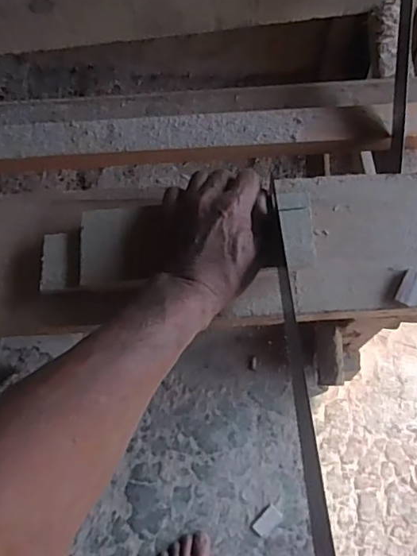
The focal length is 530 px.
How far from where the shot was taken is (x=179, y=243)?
1.486 ft

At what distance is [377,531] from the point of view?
1.06m

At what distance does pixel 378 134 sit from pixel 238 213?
285 millimetres

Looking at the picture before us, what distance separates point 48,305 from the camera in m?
0.52

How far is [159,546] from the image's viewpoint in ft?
3.57

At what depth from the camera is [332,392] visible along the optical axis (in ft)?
3.72

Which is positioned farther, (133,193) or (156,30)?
(156,30)

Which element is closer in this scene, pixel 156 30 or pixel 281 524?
pixel 156 30

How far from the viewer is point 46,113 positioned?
27.07 inches

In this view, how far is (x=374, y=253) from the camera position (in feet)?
1.63

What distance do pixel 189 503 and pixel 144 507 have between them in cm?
8.7

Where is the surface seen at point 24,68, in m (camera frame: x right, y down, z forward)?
(-0.408, -0.467, 1.169)

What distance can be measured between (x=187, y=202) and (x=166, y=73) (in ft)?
2.94

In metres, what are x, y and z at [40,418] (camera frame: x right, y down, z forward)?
(-0.085, 0.070, 0.288)

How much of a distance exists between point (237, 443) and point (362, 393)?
10.96 inches

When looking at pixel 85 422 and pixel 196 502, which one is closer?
pixel 85 422

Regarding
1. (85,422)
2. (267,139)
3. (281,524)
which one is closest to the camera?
(85,422)

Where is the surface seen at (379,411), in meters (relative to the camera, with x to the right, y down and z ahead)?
(0.357, 0.274, 1.118)

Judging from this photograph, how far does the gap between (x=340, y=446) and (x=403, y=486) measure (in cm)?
14.1

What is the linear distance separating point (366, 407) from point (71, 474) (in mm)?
931

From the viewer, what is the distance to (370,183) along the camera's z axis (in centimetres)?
51.9

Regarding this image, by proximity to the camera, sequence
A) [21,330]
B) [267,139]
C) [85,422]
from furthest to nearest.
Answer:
[267,139] > [21,330] > [85,422]

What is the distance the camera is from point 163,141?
2.065 ft
